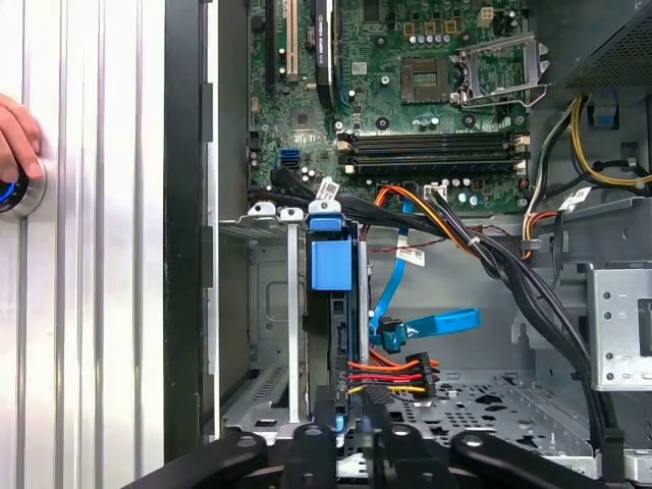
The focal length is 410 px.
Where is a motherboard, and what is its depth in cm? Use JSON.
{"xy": [368, 89], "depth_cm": 36.0}
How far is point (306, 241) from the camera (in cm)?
22.1
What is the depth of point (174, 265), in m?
0.20
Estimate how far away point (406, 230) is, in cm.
31.2
